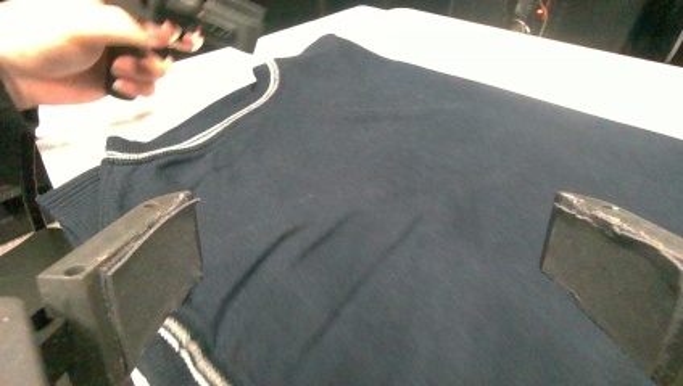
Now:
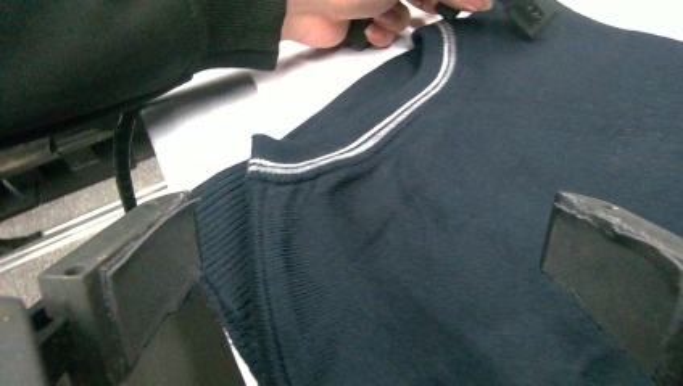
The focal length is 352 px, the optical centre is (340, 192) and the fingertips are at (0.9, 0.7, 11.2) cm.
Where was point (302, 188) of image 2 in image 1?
[140, 167]
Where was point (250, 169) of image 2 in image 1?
[102, 157]
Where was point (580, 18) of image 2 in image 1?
[367, 53]
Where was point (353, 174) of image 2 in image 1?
[181, 158]
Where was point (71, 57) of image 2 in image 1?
out of view
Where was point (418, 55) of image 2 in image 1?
[255, 83]
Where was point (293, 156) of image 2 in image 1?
[137, 149]
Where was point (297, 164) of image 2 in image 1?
[139, 153]
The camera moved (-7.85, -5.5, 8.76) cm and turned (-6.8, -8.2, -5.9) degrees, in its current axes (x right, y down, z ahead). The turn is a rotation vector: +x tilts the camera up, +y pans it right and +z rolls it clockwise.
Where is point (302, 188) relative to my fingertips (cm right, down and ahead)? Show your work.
In image 1: (140, 167)
Lens distortion: small
With the camera's turn undone = (140, 167) rotated by (6.8, 8.2, 5.9) degrees = (205, 110)
Disparity in x = 205 - 302 = -97 px
Pixels from centre = 205 - 340 = -135 px
Depth = (focal length * move right - pixels from centre * move ahead) / disparity = (352 * (-7.85) - (-135) * 8.76) / (-97) = (-2763.2 - (-1182.6)) / (-97) = -1580.6 / (-97) = 16.3 cm
Right of the camera = (x - centre x) * depth / focal length = (302 - 340) * 16.3 / 352 = -1.8 cm
Down from the camera = (y - centre y) * depth / focal length = (188 - 192) * 16.3 / 352 = -0.2 cm
From the fingertips = (right, down, depth) - fingertips = (-1.8, -0.2, 16.3) - (0.9, 0.7, 11.2) = (-2.7, -0.9, 5.1) cm
Would closing now pinch that exact spot? no
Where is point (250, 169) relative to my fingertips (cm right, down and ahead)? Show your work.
In image 1: (102, 157)
Lens distortion: small
With the camera's turn undone = (102, 157) rotated by (6.8, 8.2, 5.9) degrees = (172, 98)
Disparity in x = 172 - 250 = -78 px
Pixels from centre = 172 - 340 = -168 px
Depth = (focal length * move right - pixels from centre * move ahead) / disparity = (352 * (-7.85) - (-168) * 8.76) / (-78) = (-2763.2 - (-1471.68)) / (-78) = -1291.52 / (-78) = 16.6 cm
Right of the camera = (x - centre x) * depth / focal length = (250 - 340) * 16.6 / 352 = -4.2 cm
Down from the camera = (y - centre y) * depth / focal length = (169 - 192) * 16.6 / 352 = -1.1 cm
From the fingertips = (right, down, depth) - fingertips = (-4.2, -1.1, 16.6) - (0.9, 0.7, 11.2) = (-5.1, -1.8, 5.4) cm
Would closing now pinch that exact spot? no
